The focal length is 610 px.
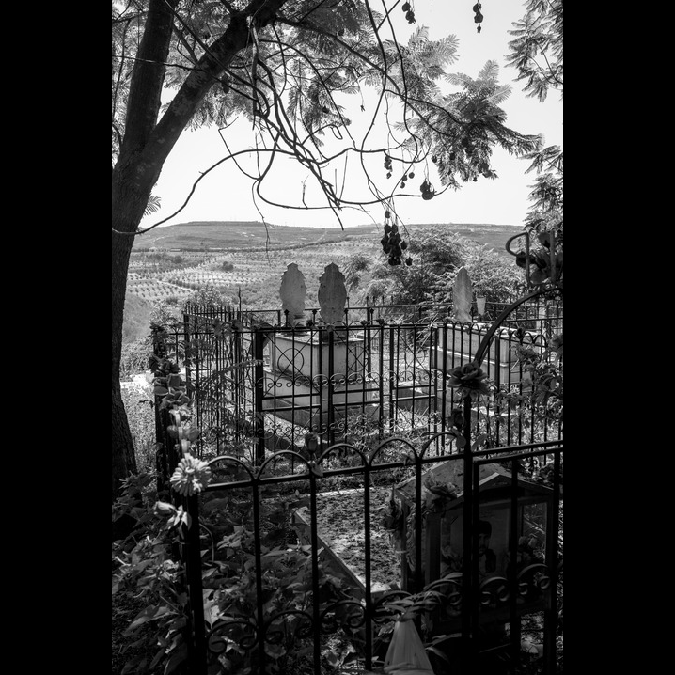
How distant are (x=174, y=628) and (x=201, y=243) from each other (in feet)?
78.1

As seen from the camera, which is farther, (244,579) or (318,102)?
(318,102)

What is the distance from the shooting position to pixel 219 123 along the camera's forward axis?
5.82 m

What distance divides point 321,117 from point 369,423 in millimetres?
3033

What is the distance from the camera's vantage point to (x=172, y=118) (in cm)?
457

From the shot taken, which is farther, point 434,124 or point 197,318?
point 197,318

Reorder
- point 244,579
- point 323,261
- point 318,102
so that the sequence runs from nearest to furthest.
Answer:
point 244,579, point 318,102, point 323,261

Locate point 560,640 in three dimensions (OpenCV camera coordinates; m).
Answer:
(1.14, 1.54, 3.12)

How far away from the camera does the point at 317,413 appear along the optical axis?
273 inches

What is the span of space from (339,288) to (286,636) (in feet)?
14.3

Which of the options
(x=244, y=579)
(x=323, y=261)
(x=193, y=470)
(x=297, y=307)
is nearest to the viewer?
(x=193, y=470)

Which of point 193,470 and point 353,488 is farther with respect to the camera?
point 353,488

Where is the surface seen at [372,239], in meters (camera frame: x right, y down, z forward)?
(1.18, -3.29, 20.58)

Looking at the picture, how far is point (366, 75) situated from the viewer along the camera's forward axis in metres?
4.71

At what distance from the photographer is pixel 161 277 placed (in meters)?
22.6

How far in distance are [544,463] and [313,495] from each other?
3.17 m

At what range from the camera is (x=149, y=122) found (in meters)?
4.80

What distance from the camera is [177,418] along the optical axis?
1.88m

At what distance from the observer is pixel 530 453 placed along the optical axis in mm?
2027

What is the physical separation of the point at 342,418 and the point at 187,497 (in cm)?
495

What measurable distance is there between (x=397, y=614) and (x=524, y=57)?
151 inches

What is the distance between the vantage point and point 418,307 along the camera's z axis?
13.8 m

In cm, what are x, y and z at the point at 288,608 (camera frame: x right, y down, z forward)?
(-17, 93, 210)
